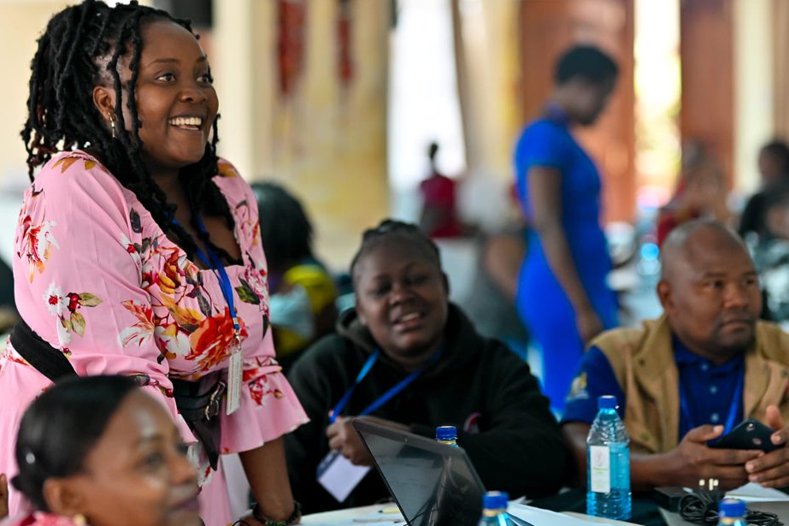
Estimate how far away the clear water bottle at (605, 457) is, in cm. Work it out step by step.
Edge pixels: (609, 394), (609, 518)
True span ≈ 25.9 cm
Span in pixels = 518 - 394 = 124 px
Focal length ≈ 1180 px
Depth = focal length * true span / span in pixels = 1180 * 25.9 / 124 = 246.5 cm
